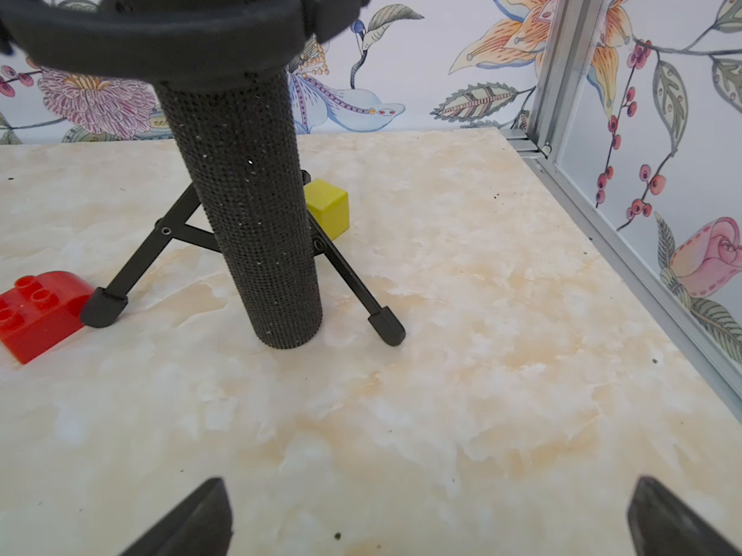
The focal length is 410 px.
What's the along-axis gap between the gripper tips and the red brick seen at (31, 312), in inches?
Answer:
Estimated 4.6 in.
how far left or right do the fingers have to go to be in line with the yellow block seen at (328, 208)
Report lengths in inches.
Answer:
About 2.9 in to the left, I think.
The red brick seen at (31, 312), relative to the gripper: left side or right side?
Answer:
I'd say left.
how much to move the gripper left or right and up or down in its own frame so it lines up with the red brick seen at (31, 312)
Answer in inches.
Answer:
Aligning the claw with the red brick seen at (31, 312) in gripper coordinates takes 8.1 in to the left and 0.9 in down.
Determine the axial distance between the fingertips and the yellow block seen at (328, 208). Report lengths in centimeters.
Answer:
The yellow block seen at (328, 208) is 21.4 cm ahead.
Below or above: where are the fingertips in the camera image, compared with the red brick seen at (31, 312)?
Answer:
The fingertips appear below the red brick seen at (31, 312) in the camera image.
